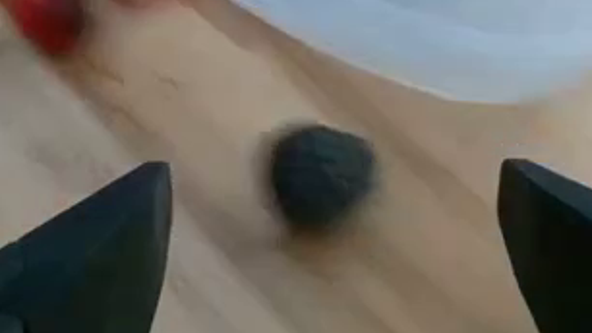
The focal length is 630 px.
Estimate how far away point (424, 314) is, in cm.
13.3
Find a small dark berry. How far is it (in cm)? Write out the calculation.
Position in the image: (322, 175)
Opposite edges: (319, 124), (319, 237)
Span in pixels = 237 - 124 = 113 px
Real span ≈ 2.5 cm
Distance from the camera = focal length × real span / span in pixels = 630 × 2.5 / 113 = 13.9 cm
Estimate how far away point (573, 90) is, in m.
0.17
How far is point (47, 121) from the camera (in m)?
0.17
